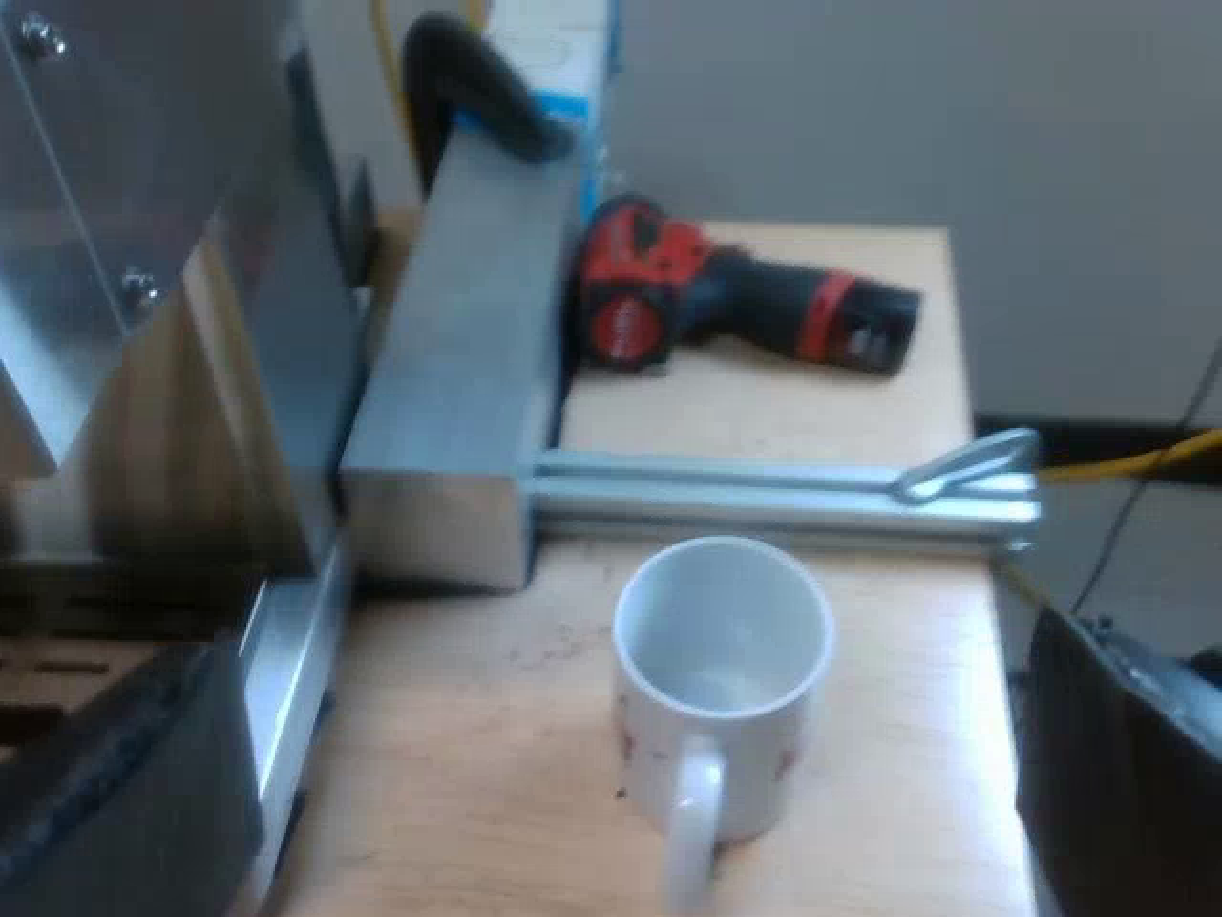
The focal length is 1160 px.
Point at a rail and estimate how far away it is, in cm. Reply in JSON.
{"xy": [785, 491], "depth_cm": 56.9}
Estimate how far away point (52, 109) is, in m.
0.287
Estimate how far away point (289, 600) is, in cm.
48.8
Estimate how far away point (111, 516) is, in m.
0.479
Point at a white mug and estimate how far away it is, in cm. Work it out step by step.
Location: (722, 660)
Edge pixels: (717, 537), (733, 844)
Size in the image = √((733 - 717)² + (844 - 537)²) = 307 px
Physical size ≈ 12.3 cm
Depth = focal length · physical size / size in the image = 1160 · 12.3 / 307 = 46.5 cm
